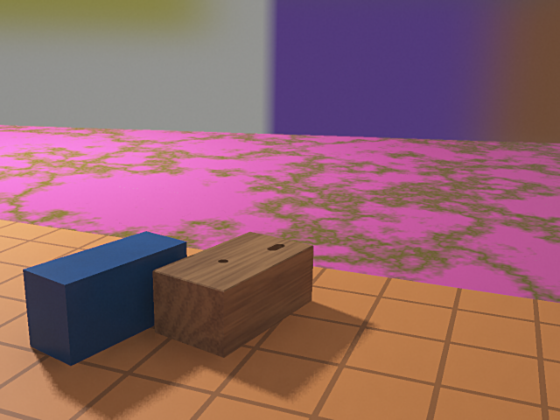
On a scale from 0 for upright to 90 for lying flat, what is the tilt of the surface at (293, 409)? 90 deg
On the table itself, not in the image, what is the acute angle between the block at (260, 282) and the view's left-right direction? 57 deg
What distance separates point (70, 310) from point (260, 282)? 8 centimeters
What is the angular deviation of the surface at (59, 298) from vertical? 0 deg
